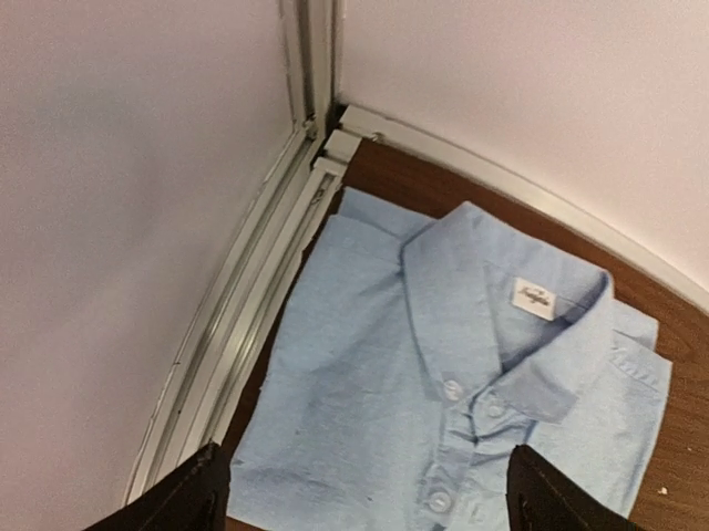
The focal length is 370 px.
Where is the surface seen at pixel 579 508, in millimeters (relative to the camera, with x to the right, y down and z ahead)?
(44, 47, 57)

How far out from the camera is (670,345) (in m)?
0.249

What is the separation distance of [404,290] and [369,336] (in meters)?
0.033

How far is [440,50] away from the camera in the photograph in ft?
0.673

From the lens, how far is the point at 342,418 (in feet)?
0.625

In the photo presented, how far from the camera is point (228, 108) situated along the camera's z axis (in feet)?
0.618

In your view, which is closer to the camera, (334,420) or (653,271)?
(334,420)

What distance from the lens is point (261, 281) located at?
0.776 ft

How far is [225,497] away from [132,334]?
0.423ft

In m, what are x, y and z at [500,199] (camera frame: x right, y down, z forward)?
(0.103, -0.058, 0.264)

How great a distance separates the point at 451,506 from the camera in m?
0.184

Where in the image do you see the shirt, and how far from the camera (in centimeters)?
[443, 387], 19.8 centimeters

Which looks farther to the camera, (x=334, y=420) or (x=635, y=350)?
(x=635, y=350)

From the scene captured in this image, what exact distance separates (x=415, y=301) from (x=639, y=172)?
0.194 meters

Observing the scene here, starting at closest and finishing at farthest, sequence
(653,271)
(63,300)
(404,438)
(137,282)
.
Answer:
(63,300) < (137,282) < (404,438) < (653,271)

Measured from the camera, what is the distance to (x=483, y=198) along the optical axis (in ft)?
0.860

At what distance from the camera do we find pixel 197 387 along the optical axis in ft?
0.720

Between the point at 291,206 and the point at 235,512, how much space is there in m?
0.204
